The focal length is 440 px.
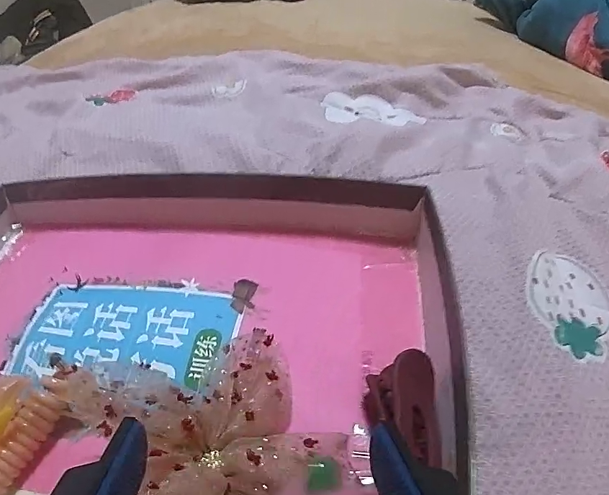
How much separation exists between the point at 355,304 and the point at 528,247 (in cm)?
12.0

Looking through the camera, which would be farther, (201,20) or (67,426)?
(201,20)

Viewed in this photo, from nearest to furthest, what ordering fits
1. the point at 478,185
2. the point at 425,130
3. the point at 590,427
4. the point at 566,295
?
the point at 590,427 → the point at 566,295 → the point at 478,185 → the point at 425,130

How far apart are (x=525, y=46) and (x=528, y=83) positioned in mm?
366

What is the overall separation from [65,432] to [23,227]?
190mm

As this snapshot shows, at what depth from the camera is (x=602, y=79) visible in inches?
28.37

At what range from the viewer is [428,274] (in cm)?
22.9

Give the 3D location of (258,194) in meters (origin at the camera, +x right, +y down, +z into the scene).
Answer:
(-0.028, -0.033, 0.266)

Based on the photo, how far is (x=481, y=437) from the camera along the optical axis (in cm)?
16.7

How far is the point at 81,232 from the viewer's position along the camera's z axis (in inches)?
11.08

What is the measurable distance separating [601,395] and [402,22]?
36.01 inches

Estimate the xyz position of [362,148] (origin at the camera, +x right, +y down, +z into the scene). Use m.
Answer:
(0.046, -0.079, 0.344)

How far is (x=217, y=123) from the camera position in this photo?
1.247 feet

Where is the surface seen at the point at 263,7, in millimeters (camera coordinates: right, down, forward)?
(-87, -625, 1022)

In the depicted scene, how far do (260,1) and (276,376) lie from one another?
1.21 metres

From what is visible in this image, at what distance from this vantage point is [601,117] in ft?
1.52

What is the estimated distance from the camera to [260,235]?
0.27 meters

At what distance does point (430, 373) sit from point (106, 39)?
0.97 metres

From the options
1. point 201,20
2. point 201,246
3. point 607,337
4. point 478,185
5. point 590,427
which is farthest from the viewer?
point 201,20

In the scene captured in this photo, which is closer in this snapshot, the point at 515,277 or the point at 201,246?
the point at 515,277

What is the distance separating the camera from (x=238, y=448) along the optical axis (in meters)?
0.14

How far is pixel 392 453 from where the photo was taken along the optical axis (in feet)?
0.31

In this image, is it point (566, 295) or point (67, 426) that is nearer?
point (67, 426)
